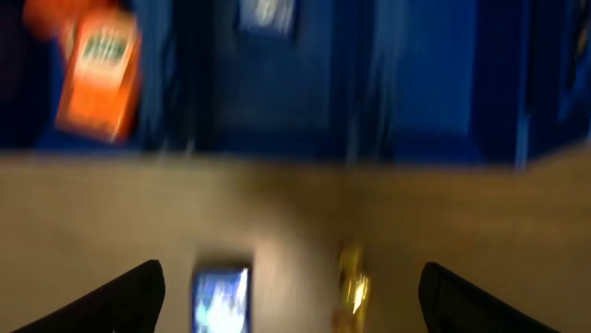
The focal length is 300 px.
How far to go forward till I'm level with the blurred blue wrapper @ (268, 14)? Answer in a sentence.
Depth-wise, along the approach, the blurred blue wrapper @ (268, 14) lies in front of the fingers by 148 mm.
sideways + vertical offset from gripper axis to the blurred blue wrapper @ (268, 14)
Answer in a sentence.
The horizontal and vertical correction to target the blurred blue wrapper @ (268, 14) is 20 mm to the left and 70 mm up.
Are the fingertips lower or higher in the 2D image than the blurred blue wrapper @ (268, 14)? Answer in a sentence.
In the 2D image, the fingertips appear lower than the blurred blue wrapper @ (268, 14).
